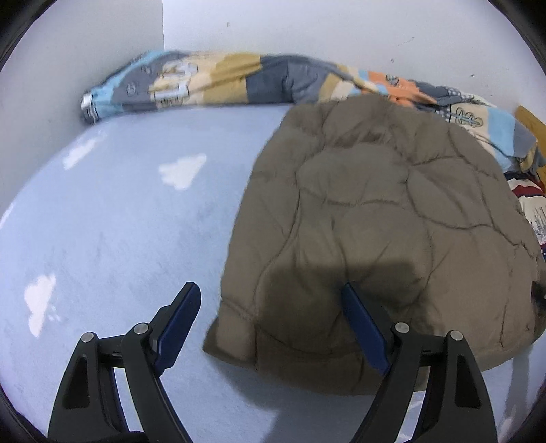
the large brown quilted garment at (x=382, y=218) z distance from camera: 0.118 m
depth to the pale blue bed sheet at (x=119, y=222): 0.206 m
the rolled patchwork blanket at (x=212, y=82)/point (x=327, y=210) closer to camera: point (x=327, y=210)
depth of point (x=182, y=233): 0.200 m
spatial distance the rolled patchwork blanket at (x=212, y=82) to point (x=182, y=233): 0.411 m
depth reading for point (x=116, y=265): 0.169 m
